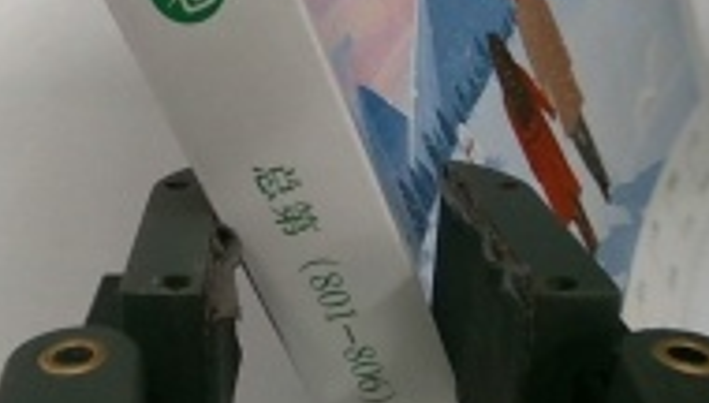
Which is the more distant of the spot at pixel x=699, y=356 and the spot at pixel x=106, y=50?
the spot at pixel x=106, y=50
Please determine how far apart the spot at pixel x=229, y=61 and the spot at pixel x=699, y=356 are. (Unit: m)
0.054 meters
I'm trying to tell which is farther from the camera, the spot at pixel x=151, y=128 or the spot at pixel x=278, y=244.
the spot at pixel x=151, y=128
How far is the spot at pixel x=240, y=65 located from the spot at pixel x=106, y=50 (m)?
0.181 meters
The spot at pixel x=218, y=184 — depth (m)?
0.090 meters
